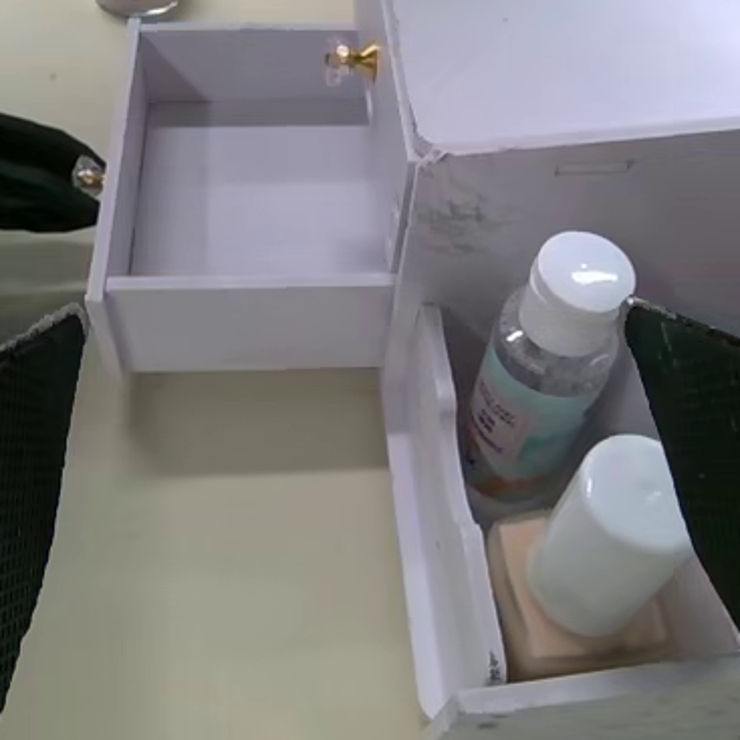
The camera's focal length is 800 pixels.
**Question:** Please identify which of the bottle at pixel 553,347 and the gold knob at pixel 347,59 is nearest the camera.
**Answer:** the bottle

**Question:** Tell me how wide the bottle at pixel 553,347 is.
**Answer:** 2.8 cm

